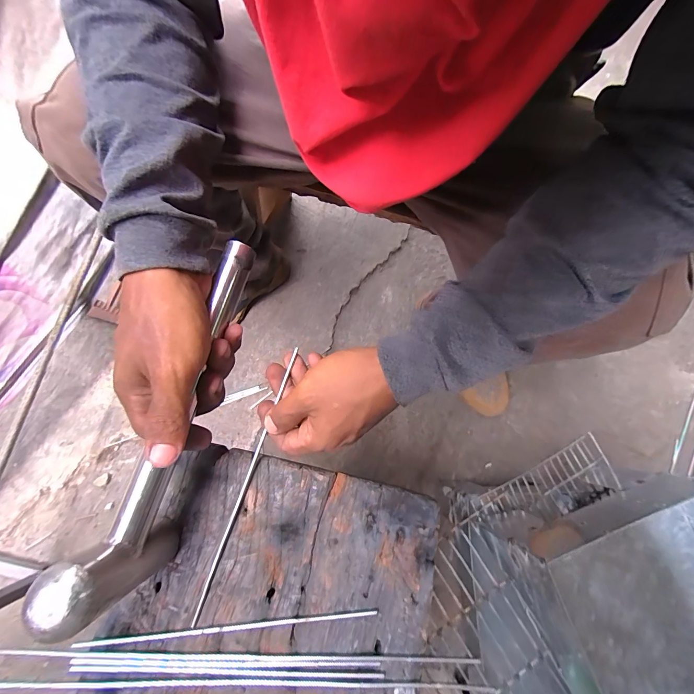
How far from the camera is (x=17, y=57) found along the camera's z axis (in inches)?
19.28

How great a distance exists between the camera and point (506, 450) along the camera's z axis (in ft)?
2.194

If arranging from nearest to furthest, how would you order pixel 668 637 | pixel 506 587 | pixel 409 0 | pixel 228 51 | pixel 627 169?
1. pixel 409 0
2. pixel 627 169
3. pixel 228 51
4. pixel 668 637
5. pixel 506 587

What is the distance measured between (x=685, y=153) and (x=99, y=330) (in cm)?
90.7

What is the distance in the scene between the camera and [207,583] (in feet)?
0.844

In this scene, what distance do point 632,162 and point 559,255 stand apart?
6.1cm

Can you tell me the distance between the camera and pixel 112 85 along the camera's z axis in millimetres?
215

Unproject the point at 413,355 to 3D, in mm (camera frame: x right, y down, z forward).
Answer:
(44, 5, 217)

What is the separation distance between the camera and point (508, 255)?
216 millimetres

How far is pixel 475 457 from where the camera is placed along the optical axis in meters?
0.666

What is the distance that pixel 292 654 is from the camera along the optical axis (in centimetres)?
24.8

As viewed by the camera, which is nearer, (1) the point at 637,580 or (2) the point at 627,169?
(2) the point at 627,169

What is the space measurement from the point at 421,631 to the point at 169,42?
463mm

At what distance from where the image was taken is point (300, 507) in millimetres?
274

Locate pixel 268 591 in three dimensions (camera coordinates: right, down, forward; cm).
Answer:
(-6.2, 19.4, 26.1)

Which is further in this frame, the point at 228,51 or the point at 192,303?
the point at 228,51

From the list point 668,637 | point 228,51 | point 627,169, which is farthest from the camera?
point 668,637

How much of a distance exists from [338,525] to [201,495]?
11.7 cm

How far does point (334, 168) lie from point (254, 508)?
281 mm

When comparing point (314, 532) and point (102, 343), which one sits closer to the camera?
point (314, 532)

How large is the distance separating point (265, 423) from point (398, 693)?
0.220 metres

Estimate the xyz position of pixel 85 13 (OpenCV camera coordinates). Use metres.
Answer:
(-0.170, -0.217, 0.214)

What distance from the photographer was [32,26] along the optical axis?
505 mm
